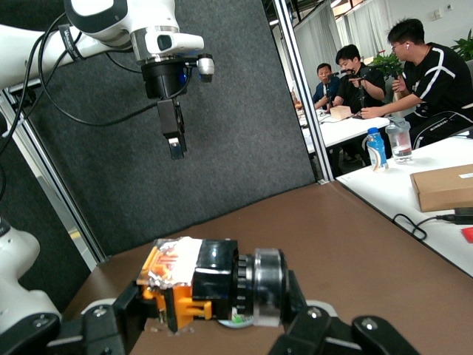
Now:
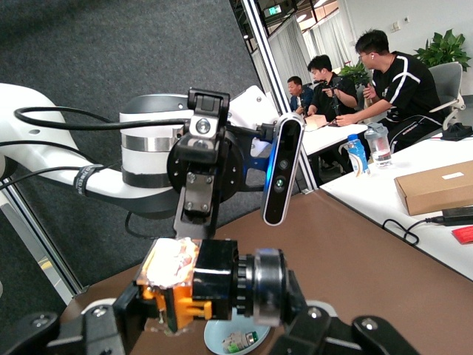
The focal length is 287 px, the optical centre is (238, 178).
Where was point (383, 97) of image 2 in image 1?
[413, 91]
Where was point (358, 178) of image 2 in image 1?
[376, 172]
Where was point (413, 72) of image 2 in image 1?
[448, 66]
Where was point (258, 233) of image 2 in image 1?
[271, 219]
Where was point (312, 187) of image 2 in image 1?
[328, 178]
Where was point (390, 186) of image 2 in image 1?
[406, 181]
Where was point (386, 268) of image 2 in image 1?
[390, 260]
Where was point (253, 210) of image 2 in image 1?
[269, 196]
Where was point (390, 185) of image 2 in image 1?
[406, 180]
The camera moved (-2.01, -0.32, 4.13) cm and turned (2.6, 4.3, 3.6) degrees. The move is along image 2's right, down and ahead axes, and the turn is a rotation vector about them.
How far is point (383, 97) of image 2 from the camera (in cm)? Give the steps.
Match in image 1: (413, 91)
Lens distortion: small
Corrected for the turn = (413, 91) rotated by (-2.6, -4.3, -3.6) degrees = (378, 99)
Disparity in x = 378 - 383 = -5 px, too small to triangulate
Estimated depth ~ 242.9 cm
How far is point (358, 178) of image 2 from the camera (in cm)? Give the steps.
Match in image 1: (376, 172)
Lens distortion: small
Corrected for the turn = (376, 172) rotated by (-2.6, -4.3, -3.6) degrees = (350, 177)
Disparity in x = 350 - 358 = -8 px, too small to triangulate
Estimated depth ~ 126.7 cm
